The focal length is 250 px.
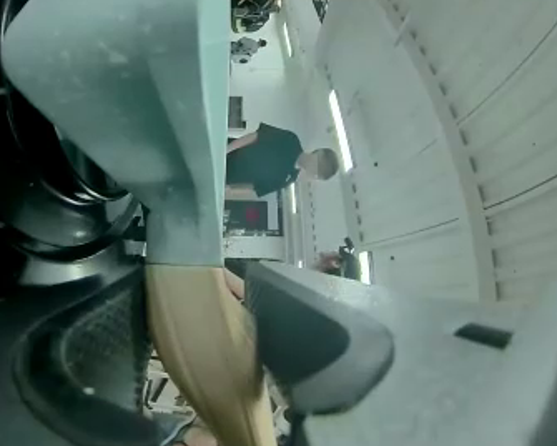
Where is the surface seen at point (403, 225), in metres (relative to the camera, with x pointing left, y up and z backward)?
(-1.364, -0.075, -2.873)

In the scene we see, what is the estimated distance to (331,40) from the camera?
3.664 meters

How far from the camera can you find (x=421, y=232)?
2604mm

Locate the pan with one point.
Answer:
(133,39)

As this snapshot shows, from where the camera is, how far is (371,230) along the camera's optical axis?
349.8cm

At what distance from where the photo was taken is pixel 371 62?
2.896 m

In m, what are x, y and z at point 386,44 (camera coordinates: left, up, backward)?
(-1.425, 1.956, -2.531)

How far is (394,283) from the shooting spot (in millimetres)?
3034

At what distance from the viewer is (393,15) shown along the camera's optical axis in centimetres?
221.9

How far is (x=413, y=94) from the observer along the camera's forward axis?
2388 millimetres

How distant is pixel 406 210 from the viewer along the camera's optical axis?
9.179 ft
